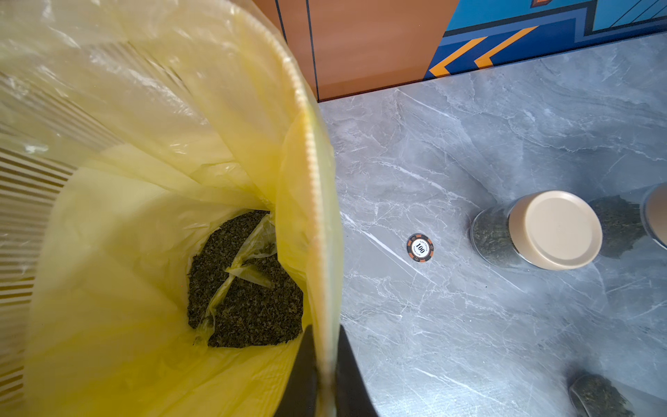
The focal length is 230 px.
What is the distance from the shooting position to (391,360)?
0.339m

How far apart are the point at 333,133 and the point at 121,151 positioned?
0.969 ft

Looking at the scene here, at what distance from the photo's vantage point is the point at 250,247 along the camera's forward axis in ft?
1.125

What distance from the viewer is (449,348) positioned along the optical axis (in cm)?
33.9

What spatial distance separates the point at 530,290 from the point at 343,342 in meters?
0.410

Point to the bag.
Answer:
[108, 108]

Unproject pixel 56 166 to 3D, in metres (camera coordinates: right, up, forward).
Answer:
(-0.205, 0.027, 0.176)

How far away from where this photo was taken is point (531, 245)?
0.254 meters

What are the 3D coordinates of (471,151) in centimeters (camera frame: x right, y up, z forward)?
(24.6, 8.5, 39.5)

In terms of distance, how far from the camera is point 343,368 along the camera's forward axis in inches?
2.71

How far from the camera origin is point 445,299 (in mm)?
352

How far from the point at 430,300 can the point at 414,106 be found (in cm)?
30.7

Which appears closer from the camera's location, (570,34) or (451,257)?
(451,257)

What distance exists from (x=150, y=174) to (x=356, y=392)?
0.243 metres

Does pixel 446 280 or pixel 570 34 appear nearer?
pixel 446 280

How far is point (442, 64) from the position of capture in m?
0.416

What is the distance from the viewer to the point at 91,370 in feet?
0.632

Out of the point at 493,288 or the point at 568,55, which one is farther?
the point at 568,55
